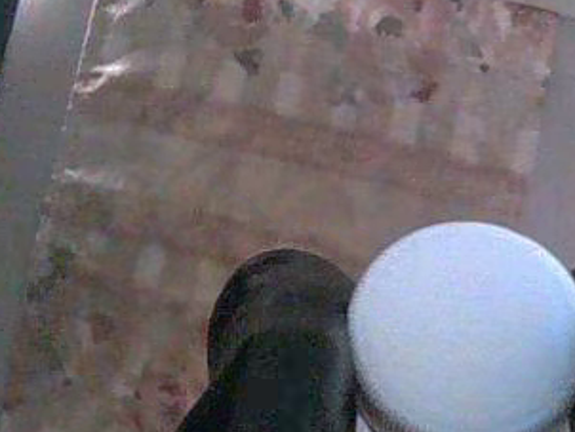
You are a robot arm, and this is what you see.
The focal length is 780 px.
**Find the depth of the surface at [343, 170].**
66.0 cm.

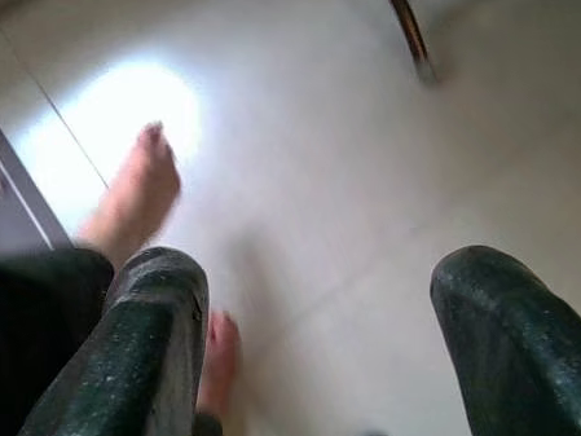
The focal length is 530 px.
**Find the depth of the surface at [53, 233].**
76.6 cm.

